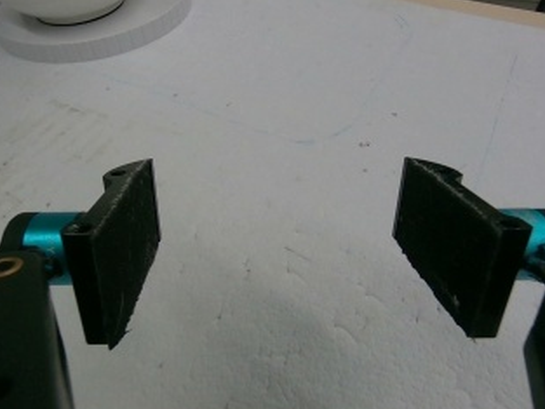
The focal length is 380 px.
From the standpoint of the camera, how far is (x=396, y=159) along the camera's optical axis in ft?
0.68

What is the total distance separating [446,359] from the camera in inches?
5.58

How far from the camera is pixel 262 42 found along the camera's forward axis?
11.27 inches

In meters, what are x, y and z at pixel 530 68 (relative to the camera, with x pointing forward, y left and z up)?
(0.257, -0.167, 0.089)

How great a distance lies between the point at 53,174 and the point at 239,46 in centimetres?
16.4

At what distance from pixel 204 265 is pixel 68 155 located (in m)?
0.11

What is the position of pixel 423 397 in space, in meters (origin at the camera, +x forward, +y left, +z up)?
(0.134, -0.052, -0.067)

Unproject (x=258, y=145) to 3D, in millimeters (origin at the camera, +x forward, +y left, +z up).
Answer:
(214, 8, 33)

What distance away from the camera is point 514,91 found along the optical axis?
0.24 meters

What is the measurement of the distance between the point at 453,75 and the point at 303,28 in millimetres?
117

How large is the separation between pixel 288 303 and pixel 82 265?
0.10 meters

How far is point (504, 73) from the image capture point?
0.833 ft

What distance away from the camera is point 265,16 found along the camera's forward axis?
0.31m

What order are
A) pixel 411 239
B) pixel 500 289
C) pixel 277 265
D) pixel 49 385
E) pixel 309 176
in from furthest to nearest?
pixel 309 176, pixel 277 265, pixel 411 239, pixel 500 289, pixel 49 385

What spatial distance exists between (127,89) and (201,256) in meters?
0.15

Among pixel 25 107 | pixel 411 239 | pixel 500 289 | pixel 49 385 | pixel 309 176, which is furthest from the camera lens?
pixel 25 107

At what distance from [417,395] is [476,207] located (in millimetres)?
84

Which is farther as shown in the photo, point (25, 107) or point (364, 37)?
point (364, 37)

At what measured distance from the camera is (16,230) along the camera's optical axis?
0.257 feet

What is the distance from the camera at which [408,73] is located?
257 millimetres

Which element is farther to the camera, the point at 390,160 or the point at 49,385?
the point at 390,160

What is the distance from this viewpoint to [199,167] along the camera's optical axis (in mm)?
203
